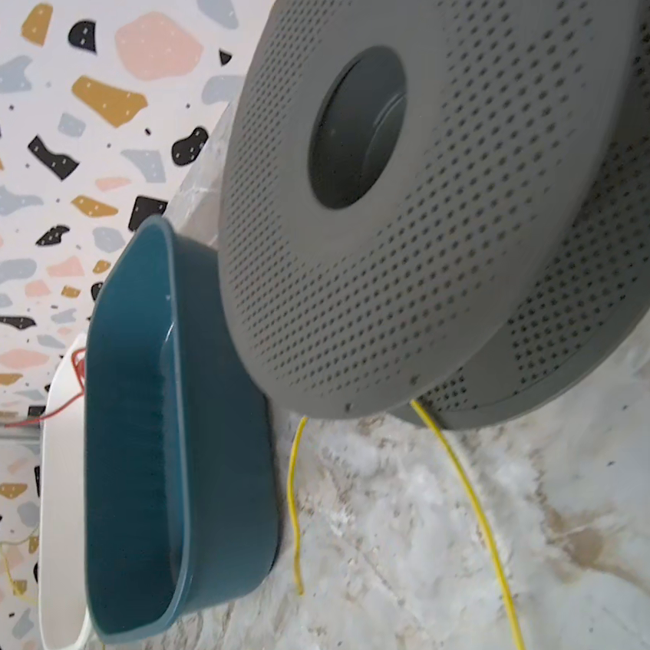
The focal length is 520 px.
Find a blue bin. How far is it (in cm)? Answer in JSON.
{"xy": [190, 570], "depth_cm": 25.3}
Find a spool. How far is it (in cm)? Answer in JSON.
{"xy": [466, 173], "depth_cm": 14.4}
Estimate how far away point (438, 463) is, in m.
0.23
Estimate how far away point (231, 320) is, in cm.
23.9
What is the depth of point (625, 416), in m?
0.17
